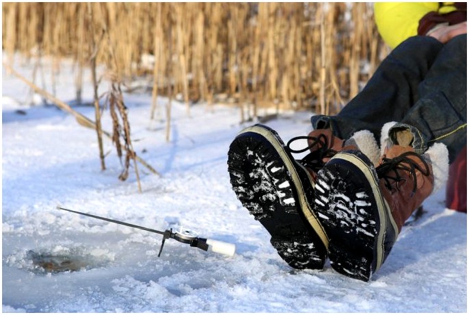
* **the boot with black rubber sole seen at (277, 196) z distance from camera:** 1.70 meters.
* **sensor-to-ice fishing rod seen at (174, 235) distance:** 1.81 meters.
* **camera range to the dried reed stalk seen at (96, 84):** 2.48 meters.
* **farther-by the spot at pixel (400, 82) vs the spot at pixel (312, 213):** 0.33 meters.
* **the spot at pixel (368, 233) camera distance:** 1.65 meters.
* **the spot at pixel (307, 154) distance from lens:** 1.86 meters.
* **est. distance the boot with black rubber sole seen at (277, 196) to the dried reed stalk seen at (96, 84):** 0.94 meters.
